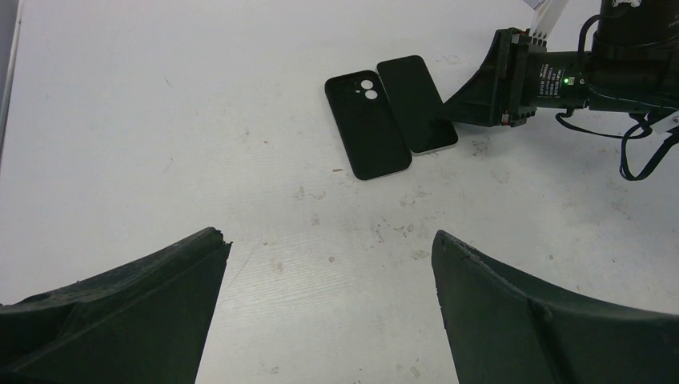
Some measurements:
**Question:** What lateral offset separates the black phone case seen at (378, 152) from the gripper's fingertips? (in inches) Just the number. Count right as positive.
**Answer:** +2.1

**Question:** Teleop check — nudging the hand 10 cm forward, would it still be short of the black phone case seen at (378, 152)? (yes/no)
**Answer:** yes

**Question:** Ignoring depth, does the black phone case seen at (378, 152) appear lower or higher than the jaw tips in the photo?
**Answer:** higher

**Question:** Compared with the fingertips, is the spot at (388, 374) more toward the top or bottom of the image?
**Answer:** bottom

